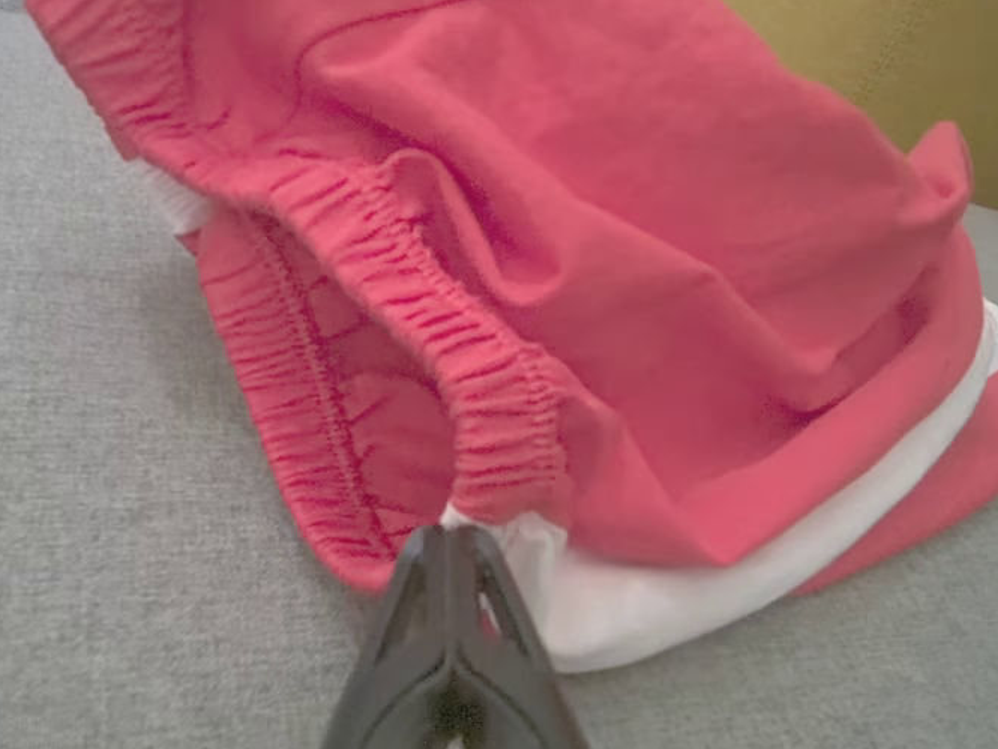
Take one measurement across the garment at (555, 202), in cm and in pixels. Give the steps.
Real size ≈ 12.1 cm
Endpoints: (235, 370), (797, 76)
Apparent size = √((797 - 235)² + (370 - 76)²) = 634 px
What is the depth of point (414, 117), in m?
0.119
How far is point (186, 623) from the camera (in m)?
0.125
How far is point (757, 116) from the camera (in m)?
0.137
